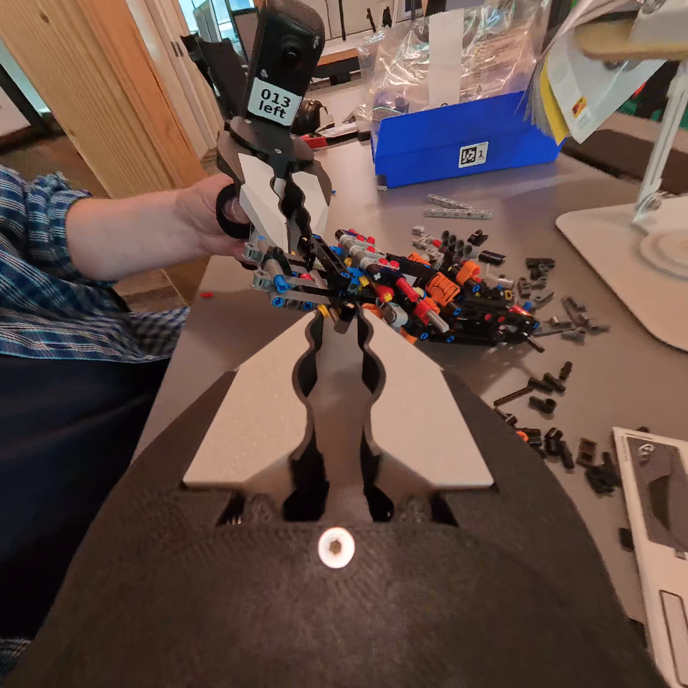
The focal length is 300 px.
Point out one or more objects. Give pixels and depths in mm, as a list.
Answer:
- booklet (670, 524): 156 mm
- blue bin (458, 145): 456 mm

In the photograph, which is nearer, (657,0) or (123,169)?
(657,0)

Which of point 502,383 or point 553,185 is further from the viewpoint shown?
point 553,185

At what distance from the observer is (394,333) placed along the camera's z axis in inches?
4.43

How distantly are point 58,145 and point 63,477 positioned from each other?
309.3 centimetres

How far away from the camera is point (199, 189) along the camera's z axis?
0.275 meters

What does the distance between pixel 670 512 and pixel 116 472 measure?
1.186 feet

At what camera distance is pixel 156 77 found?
63.3 cm

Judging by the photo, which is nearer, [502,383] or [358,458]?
[358,458]

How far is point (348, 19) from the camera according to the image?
15.753 ft

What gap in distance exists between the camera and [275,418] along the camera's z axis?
7.8 cm

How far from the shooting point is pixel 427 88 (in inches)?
16.95

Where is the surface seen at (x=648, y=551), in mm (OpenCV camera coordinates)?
(151, 103, 151)

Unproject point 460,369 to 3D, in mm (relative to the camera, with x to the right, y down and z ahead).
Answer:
(96, 21, 246)

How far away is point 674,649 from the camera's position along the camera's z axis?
0.428 ft

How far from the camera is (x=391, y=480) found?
0.234ft

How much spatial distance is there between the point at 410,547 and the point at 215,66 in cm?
128.0

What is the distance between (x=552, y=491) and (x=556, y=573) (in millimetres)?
16
